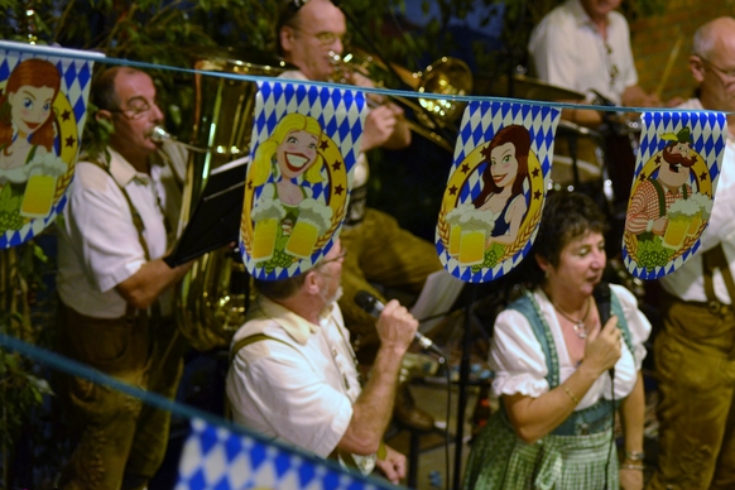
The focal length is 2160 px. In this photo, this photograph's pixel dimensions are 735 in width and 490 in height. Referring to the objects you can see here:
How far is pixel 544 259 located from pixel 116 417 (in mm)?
1383

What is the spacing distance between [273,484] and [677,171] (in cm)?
283

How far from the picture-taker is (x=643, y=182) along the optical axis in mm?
5231

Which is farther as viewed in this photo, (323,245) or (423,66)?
(423,66)

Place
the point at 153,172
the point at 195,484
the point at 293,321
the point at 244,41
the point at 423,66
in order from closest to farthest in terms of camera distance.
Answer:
the point at 195,484, the point at 293,321, the point at 153,172, the point at 244,41, the point at 423,66

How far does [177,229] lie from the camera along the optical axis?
21.4ft

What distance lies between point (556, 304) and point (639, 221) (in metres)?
0.68

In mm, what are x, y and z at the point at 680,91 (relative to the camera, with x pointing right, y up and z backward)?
(1678, 824, -11610)

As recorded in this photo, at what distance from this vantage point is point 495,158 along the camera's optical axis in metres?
4.84

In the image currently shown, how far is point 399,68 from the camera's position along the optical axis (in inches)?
324

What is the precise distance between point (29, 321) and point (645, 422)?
3.25 meters

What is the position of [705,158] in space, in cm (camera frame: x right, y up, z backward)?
(83, 21, -532)

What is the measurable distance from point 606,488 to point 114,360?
1487mm

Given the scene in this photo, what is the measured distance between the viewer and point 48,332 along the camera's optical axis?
21.7 ft

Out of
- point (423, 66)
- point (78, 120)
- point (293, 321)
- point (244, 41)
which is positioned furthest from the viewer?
point (423, 66)

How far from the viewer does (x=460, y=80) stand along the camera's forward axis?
8.34 meters

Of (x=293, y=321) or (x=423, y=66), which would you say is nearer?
(x=293, y=321)

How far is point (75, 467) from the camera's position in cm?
640

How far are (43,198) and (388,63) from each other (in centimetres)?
275

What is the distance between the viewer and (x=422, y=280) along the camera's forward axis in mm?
8039

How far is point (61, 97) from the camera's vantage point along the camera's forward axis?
430cm

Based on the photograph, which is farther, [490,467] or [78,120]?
[490,467]

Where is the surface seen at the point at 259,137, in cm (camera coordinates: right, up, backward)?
(-22, 22, -449)
